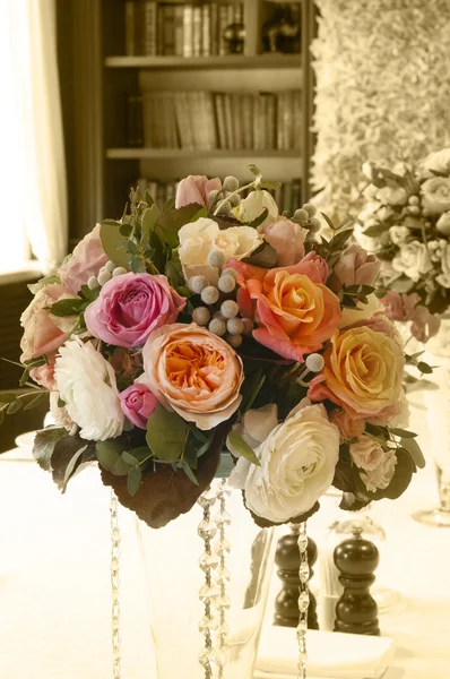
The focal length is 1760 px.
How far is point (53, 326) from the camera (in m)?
1.50
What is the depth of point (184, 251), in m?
1.40
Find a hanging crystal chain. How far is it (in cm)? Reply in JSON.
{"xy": [214, 577], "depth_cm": 148.6}
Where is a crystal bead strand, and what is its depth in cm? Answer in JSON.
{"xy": [222, 576], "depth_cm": 148.4}
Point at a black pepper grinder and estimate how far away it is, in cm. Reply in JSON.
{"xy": [356, 585], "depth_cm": 181.3}
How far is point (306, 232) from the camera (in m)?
1.47
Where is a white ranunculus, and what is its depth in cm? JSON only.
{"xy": [291, 465], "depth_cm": 137.7}
